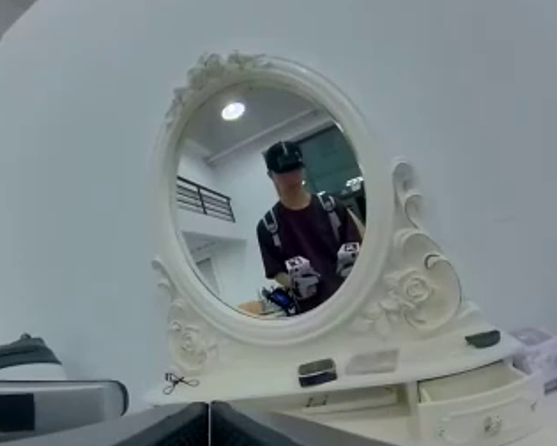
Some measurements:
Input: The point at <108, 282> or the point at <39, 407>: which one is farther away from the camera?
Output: The point at <108, 282>
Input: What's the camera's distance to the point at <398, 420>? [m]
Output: 0.369 meters
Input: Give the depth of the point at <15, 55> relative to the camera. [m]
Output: 1.234 meters
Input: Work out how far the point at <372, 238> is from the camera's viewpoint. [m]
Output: 0.508 meters
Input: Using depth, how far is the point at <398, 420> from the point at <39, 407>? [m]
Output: 0.494 meters
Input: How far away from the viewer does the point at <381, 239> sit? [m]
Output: 0.503 meters
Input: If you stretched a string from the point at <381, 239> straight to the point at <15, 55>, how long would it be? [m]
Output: 2.488 meters
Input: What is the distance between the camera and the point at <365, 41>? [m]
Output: 0.572 meters
